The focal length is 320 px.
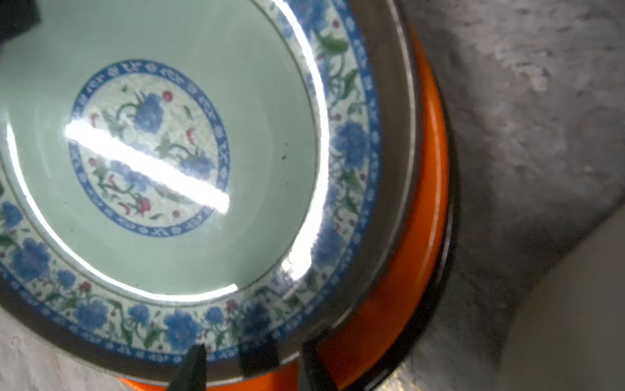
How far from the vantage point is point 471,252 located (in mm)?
106

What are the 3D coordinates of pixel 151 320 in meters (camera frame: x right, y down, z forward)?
(-0.057, 0.041, 0.105)

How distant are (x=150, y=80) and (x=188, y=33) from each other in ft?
0.060

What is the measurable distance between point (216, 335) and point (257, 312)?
0.017 meters

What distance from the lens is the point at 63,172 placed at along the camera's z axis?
97 mm

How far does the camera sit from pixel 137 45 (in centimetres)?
8.6

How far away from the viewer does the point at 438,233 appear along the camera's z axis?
0.088 m

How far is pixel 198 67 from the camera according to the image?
0.088 meters

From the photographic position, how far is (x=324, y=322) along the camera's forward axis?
95 millimetres

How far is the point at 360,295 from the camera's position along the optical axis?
0.091 metres

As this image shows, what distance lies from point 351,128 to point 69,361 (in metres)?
0.176

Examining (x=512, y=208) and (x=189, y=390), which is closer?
(x=189, y=390)

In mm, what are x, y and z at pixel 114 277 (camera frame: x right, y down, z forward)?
(-72, 28, 105)

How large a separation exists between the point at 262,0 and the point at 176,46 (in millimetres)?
28

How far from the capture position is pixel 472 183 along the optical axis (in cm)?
10.4

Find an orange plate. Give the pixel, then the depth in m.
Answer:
(421, 200), 0.087 m

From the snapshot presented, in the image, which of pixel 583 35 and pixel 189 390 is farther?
pixel 583 35
